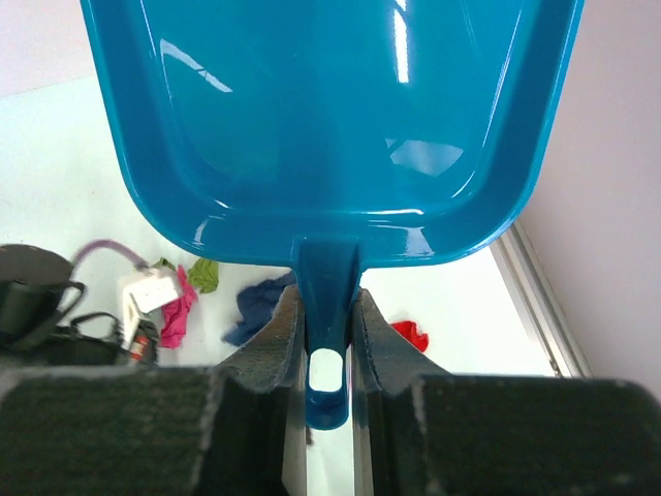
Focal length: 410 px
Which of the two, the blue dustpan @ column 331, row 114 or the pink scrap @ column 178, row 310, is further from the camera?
My answer is the pink scrap.

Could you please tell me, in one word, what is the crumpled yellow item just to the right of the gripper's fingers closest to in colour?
Red

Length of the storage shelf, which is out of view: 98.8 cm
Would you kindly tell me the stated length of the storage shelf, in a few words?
98.8 cm

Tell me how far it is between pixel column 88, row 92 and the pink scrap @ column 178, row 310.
Roughly 42.3cm.

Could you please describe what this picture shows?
A dark gripper holds a glossy blue dustpan-like object above a white surface with several crumpled coloured pieces of cloth or similar material, with some dark and white equipment at the left.

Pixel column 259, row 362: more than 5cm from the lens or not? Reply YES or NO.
YES.

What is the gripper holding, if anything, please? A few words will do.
A blue dustpan-like object, by its handle

